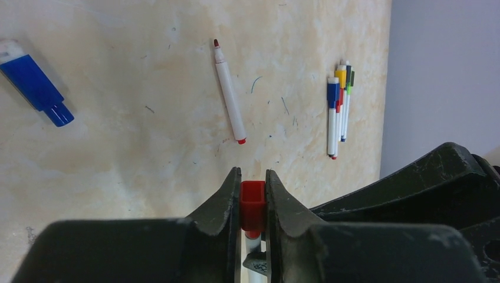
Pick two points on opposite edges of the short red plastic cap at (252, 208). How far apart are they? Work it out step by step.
Actual size ≈ 2.3 cm
Edge pixels: (252, 181), (252, 232)
Size in pixels = 232 - 181 = 51 px
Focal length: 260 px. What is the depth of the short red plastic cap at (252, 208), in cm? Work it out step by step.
Distance from the camera = focal length * actual size / size in pixels = 260 * 2.3 / 51 = 11.7 cm
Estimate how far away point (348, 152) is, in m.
0.44
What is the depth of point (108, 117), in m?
0.15
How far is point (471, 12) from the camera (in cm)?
46.7
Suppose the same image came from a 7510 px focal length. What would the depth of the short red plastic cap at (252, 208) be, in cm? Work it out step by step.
Distance from the camera = focal length * actual size / size in pixels = 7510 * 2.3 / 51 = 338.7 cm
